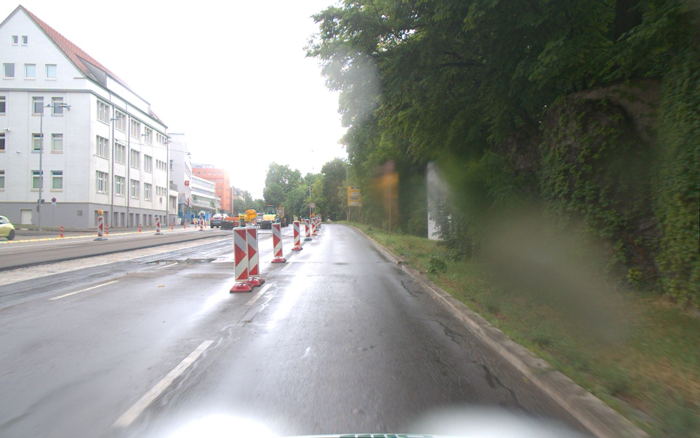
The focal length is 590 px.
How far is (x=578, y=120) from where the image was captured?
12.7 metres

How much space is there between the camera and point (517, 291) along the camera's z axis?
10.6 meters

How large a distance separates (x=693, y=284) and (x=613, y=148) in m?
3.66

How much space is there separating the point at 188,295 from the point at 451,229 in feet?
59.7

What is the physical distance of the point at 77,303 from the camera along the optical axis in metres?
10.3

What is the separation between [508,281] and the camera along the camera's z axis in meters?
11.2

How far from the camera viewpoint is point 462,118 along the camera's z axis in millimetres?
17913

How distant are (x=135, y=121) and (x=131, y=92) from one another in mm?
3631

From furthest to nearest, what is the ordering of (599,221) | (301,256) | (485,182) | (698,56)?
(301,256) > (485,182) > (599,221) > (698,56)

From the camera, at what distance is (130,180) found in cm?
7504

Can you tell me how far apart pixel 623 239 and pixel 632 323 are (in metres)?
4.68

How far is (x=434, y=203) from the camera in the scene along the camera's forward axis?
32886 mm

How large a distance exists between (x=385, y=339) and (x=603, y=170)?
6.94 m

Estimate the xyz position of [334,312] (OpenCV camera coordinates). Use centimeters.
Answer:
(-35, 151, 963)

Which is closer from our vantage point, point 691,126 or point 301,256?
point 691,126

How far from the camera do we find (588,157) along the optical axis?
1236cm

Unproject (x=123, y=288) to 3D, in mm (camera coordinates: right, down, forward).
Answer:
(-4839, 1457, 12261)

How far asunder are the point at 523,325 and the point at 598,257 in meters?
5.53

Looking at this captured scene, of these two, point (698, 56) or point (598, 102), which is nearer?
point (698, 56)

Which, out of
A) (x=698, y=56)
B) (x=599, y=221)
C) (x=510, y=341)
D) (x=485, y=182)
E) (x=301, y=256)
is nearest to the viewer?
(x=510, y=341)

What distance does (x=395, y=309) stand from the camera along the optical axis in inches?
394

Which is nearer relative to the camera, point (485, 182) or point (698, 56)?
point (698, 56)

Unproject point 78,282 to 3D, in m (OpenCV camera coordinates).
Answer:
(-6.34, 1.46, 13.45)
